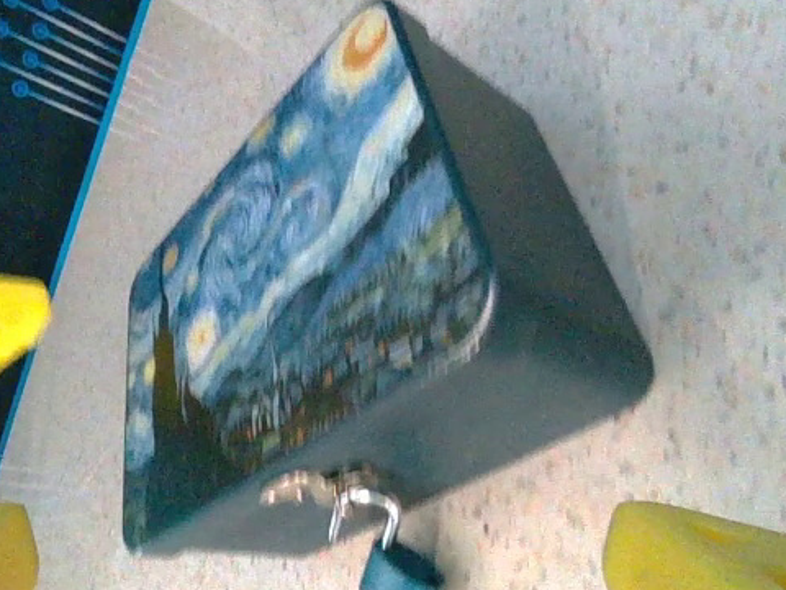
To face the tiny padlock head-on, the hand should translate 2.7 centimeters right and 9.2 centimeters down.
